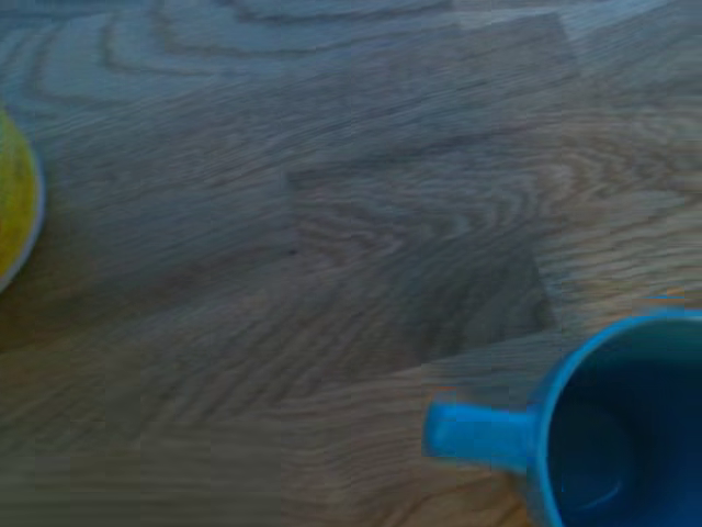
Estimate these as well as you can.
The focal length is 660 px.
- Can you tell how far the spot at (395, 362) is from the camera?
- Approx. 11.2 inches
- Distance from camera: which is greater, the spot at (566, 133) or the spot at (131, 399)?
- The spot at (566, 133)
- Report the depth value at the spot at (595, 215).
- Approx. 12.1 inches
